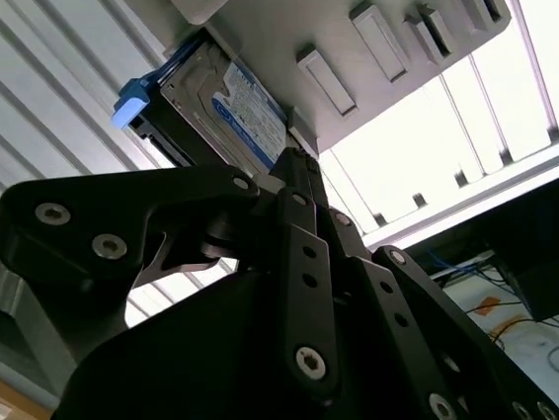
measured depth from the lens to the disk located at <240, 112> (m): 0.217
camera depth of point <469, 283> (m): 1.343
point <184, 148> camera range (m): 0.166
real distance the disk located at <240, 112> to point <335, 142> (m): 0.126
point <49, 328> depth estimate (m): 0.069
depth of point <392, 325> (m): 0.082
